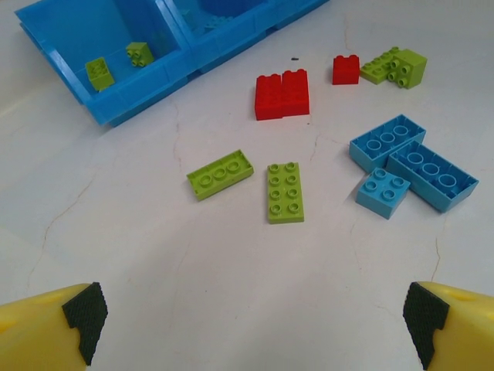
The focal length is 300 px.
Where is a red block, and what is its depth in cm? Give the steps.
Position in the image: (345, 69)
Edge pixels: (333, 69), (359, 69)
Size in the image = 359 - 333 = 26 px
True size: about 3.1 cm
Depth = focal length * true size / size in the image = 300 * 3.1 / 26 = 35.8 cm
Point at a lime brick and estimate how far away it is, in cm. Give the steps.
Position in the image: (100, 76)
Edge pixels: (88, 79), (108, 70)
Size in the image = sqrt((108 - 88)^2 + (79 - 70)^2) = 22 px
True size: about 3.3 cm
Depth = focal length * true size / size in the image = 300 * 3.3 / 22 = 45.0 cm
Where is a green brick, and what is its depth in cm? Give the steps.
Position in the image: (232, 168)
Edge pixels: (193, 188), (248, 160)
Size in the image = sqrt((248 - 193)^2 + (188 - 160)^2) = 62 px
True size: about 6.3 cm
Depth = focal length * true size / size in the image = 300 * 6.3 / 62 = 30.5 cm
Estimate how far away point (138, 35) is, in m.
0.507
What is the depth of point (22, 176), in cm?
38.5
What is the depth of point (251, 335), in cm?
22.3
